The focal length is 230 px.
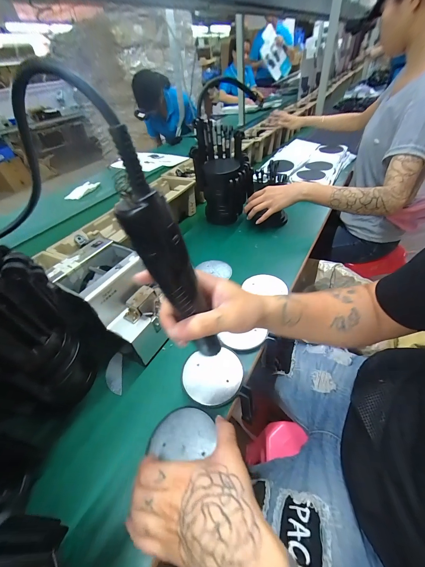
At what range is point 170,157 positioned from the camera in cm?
132.1

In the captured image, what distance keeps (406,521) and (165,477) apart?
27.3cm

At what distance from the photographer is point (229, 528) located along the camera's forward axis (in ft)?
0.644

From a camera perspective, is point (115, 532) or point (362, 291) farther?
point (362, 291)

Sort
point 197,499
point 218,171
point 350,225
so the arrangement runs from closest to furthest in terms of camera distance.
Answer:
1. point 197,499
2. point 218,171
3. point 350,225

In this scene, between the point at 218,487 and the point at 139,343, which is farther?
the point at 139,343

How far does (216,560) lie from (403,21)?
3.546 feet

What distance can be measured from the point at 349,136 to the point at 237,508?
4.347ft

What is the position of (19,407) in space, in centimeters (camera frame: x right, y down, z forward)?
(-22.8, 14.7, 27.6)

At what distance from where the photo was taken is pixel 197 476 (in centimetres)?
22.5

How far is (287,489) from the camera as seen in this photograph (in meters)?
0.381

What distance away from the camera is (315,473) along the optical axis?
38.7cm

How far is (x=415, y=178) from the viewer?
0.564 meters

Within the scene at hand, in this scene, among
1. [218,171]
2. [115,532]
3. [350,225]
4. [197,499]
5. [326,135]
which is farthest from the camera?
[326,135]

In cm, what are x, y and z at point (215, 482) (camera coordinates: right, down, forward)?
(0.3, 19.0, 22.2)

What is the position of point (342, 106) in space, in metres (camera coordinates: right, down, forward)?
(0.987, -1.350, 1.769)

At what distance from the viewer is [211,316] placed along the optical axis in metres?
0.220

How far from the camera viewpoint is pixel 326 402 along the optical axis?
0.460 m

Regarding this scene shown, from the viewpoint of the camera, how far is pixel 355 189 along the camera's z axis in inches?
22.48

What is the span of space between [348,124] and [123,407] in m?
1.346

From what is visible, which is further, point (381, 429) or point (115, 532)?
point (381, 429)

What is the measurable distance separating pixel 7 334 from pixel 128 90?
2593mm

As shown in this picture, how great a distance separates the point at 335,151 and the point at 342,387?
0.966 metres
